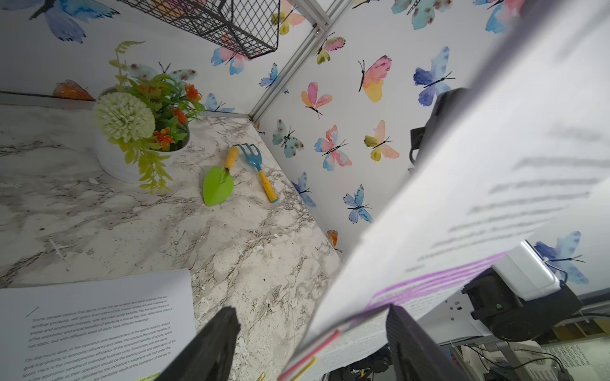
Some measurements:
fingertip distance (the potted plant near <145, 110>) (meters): 0.348
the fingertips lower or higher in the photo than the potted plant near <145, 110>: lower
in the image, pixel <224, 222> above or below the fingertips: above
